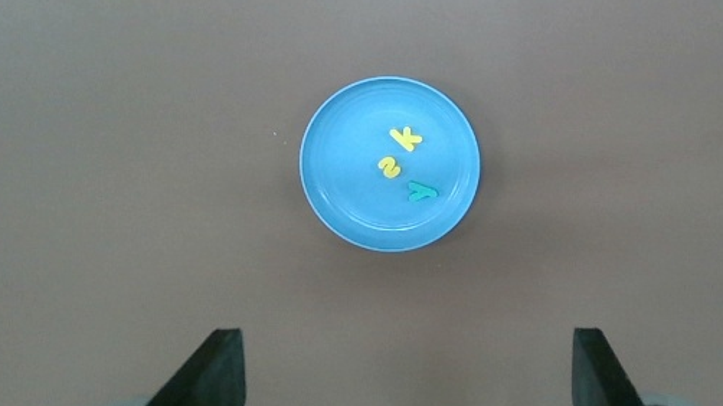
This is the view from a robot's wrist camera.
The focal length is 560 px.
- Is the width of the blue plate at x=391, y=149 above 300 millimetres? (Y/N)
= N
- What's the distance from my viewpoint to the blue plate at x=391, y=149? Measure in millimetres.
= 629
